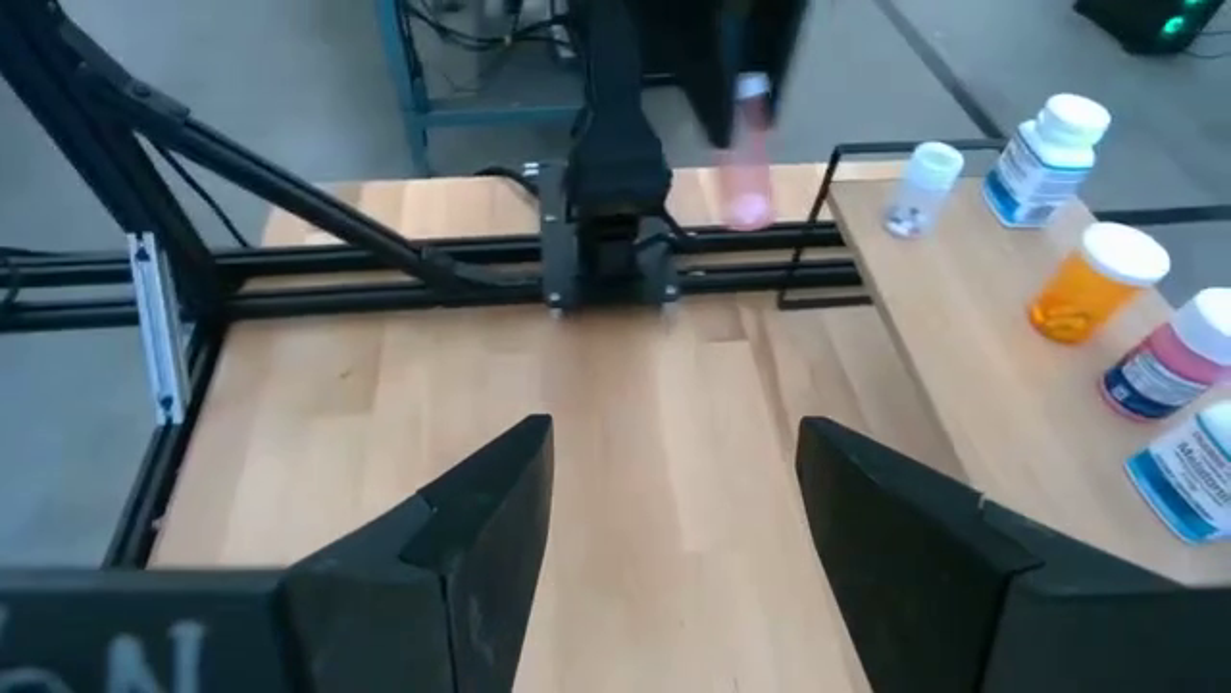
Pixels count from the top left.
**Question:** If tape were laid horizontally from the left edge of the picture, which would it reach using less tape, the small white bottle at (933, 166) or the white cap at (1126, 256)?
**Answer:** the small white bottle

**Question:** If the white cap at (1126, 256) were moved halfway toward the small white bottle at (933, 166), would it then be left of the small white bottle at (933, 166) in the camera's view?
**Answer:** no

